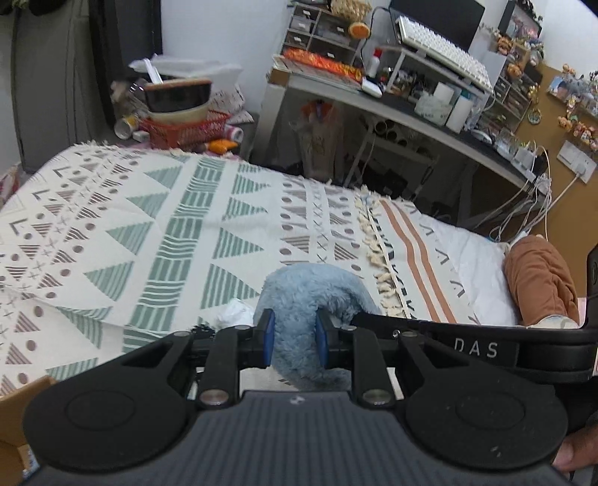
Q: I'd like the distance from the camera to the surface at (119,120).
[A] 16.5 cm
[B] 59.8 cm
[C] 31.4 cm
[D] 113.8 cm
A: B
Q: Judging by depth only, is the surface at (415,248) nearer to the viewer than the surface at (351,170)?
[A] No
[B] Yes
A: B
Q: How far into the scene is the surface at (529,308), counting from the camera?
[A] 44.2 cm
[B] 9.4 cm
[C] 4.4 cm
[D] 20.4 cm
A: A
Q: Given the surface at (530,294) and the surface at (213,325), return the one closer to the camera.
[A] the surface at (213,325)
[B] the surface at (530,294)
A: A
